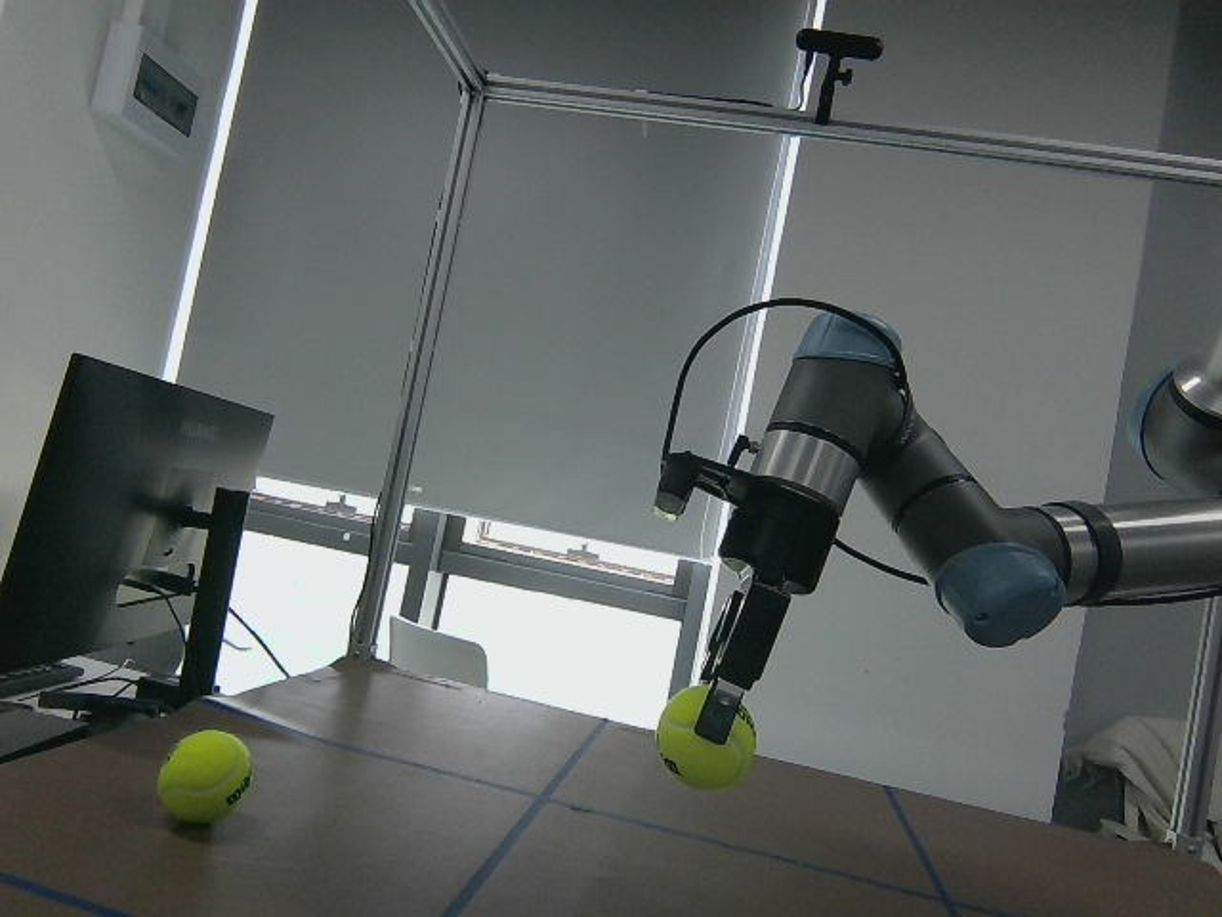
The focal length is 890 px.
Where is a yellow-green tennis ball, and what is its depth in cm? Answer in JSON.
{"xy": [205, 772], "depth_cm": 67.1}
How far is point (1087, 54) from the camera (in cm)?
244.4
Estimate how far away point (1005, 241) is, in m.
2.418
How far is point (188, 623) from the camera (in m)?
1.194
